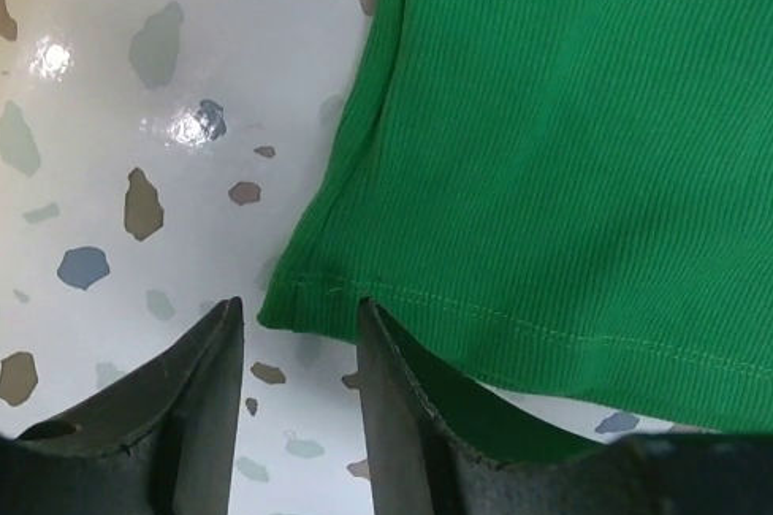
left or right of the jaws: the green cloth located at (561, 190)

Pretty sure it's right.

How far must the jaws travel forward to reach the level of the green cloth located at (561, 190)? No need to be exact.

1 in in the pointing direction.

